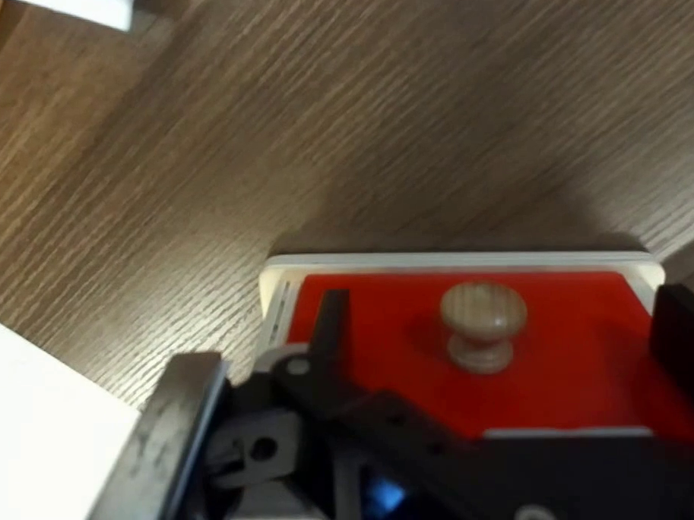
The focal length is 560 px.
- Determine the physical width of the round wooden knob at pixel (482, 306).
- 2.1 centimeters
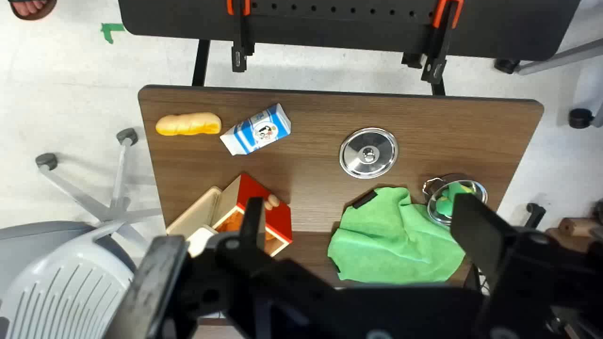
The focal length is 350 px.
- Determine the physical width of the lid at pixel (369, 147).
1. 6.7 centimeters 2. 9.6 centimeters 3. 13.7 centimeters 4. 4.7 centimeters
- 2
